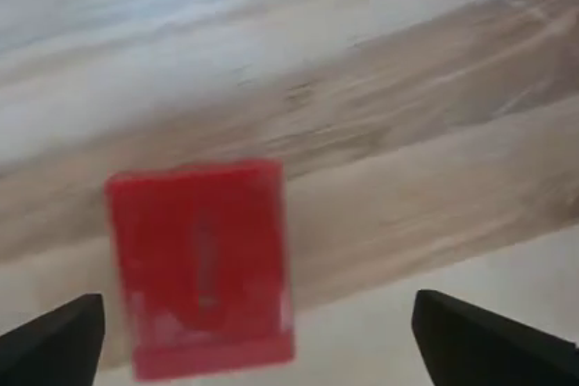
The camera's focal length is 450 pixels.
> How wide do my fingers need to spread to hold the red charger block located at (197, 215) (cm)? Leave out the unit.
4.6
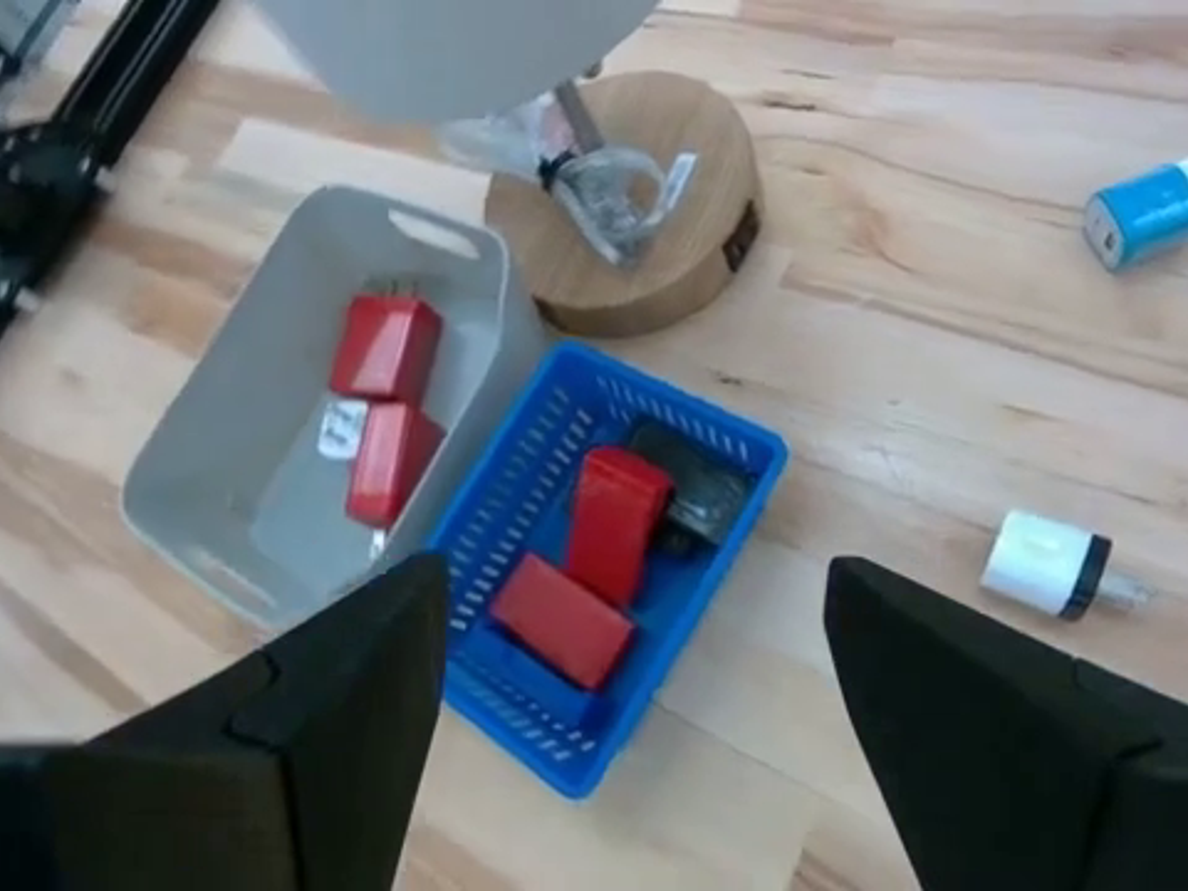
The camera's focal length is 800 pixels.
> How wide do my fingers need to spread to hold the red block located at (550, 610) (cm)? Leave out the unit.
3.4
